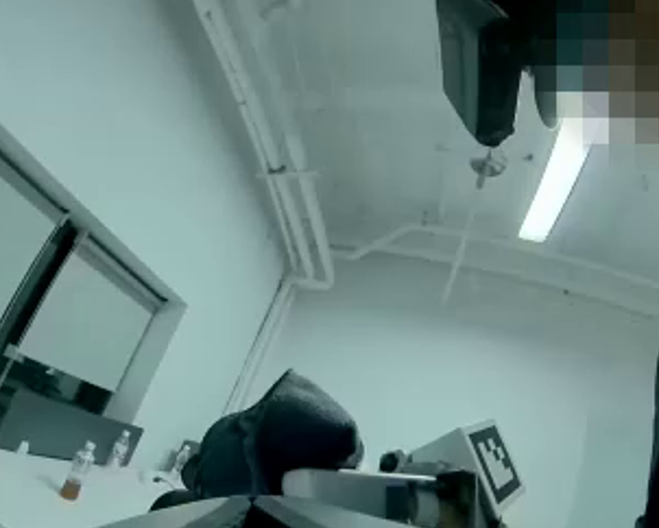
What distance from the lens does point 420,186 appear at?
2.90 metres

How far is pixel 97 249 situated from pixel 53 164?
495 millimetres

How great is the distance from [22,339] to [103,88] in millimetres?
1092

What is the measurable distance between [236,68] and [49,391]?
182.2 cm

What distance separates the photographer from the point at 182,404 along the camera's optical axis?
5.975ft

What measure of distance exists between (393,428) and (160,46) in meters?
2.97

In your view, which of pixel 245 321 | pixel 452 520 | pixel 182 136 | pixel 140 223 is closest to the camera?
pixel 452 520

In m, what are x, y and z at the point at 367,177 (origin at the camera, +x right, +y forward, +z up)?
(0.336, 2.953, 0.744)

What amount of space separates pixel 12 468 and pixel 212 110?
197.1 centimetres

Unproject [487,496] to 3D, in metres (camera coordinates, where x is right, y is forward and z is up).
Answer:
(0.118, 0.189, -0.150)

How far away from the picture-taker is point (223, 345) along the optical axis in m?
2.26

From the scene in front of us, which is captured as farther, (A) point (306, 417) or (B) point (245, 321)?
(B) point (245, 321)

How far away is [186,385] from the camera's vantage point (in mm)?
1843

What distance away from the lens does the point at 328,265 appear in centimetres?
293.4

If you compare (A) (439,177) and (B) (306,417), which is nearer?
(B) (306,417)

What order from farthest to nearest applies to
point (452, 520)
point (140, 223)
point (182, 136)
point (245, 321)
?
point (245, 321) > point (182, 136) > point (140, 223) > point (452, 520)

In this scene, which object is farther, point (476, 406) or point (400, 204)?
point (400, 204)

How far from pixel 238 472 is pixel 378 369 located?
2840 millimetres

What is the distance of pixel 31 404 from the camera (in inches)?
31.10

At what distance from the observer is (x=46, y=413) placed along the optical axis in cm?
85.1

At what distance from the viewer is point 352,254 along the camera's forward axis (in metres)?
3.19

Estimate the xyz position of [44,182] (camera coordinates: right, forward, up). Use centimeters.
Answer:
(-102.2, 95.7, 36.8)

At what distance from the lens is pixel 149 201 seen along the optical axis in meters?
1.41
